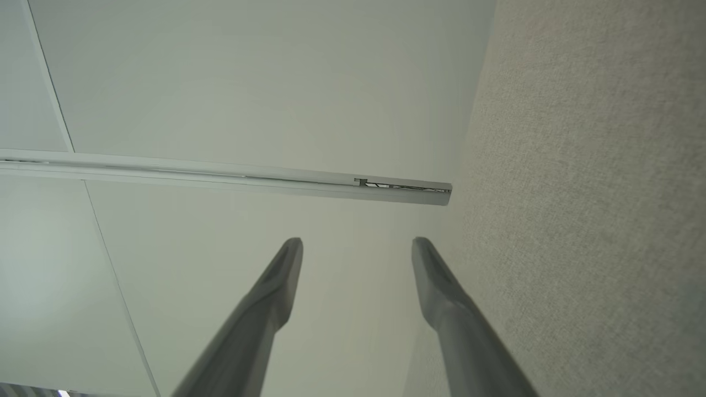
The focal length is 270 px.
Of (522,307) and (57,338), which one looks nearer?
(522,307)

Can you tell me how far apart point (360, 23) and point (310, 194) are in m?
0.399

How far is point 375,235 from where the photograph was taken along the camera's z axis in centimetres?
78.2

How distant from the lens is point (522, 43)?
247 millimetres

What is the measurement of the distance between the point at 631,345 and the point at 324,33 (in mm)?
688

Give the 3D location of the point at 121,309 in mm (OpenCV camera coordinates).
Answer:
(-715, 275, 809)

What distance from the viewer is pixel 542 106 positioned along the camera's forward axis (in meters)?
0.210

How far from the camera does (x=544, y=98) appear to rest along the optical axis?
20.8 cm

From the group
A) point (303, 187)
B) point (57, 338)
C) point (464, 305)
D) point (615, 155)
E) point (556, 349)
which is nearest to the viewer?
point (464, 305)

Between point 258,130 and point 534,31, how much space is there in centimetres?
59.7

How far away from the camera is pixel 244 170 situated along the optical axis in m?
0.653

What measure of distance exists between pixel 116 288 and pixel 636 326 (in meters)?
1.079

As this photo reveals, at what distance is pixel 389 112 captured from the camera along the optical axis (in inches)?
25.54

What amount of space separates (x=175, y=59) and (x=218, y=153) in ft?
0.742

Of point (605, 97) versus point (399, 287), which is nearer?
point (605, 97)

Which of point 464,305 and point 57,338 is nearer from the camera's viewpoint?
point 464,305

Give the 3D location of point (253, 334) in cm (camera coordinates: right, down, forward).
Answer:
(-2.5, 2.9, 6.8)

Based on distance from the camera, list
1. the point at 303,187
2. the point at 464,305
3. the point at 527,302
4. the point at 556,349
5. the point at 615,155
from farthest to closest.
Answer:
the point at 303,187
the point at 527,302
the point at 556,349
the point at 615,155
the point at 464,305

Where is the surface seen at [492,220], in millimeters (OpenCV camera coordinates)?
(137, 1, 267)

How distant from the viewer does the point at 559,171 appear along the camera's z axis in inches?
7.27

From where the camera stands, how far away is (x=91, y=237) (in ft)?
2.361

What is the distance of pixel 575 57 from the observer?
0.590 ft

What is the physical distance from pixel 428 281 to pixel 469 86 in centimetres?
66.6
